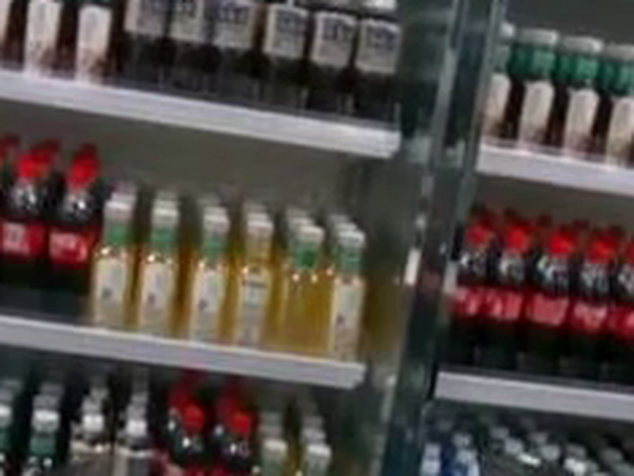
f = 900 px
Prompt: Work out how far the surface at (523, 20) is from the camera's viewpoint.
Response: 168 centimetres

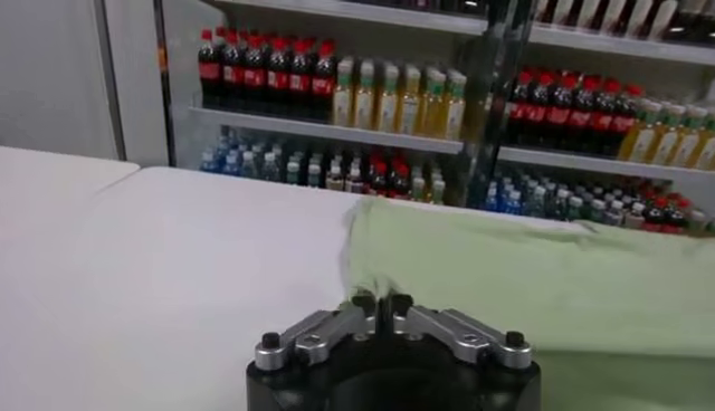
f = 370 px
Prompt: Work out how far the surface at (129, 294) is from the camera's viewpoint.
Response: 30 centimetres

